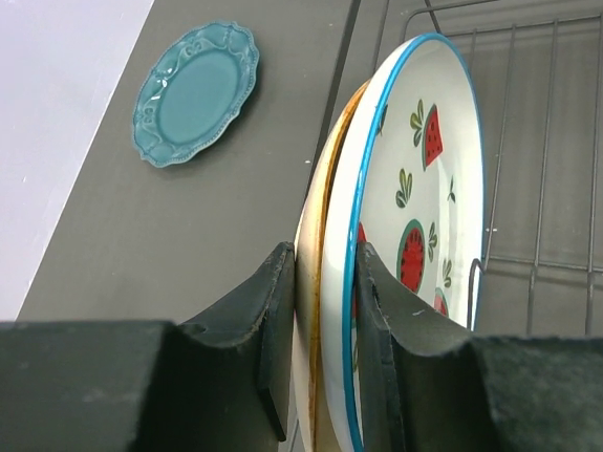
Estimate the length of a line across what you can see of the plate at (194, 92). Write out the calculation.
Physical size: about 20.3 cm
Edges: (141, 155), (247, 29)
Apparent size = sqrt((247 - 141)^2 + (155 - 29)^2) = 165 px
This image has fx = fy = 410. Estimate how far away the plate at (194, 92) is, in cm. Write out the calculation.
Distance from the camera = focal length * physical size / apparent size = 410 * 20.3 / 165 = 50.4 cm
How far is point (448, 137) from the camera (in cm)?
23.0
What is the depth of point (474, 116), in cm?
23.3
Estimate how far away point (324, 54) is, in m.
0.45
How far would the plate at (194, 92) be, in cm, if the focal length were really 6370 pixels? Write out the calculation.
Distance from the camera = focal length * physical size / apparent size = 6370 * 20.3 / 165 = 783.7 cm
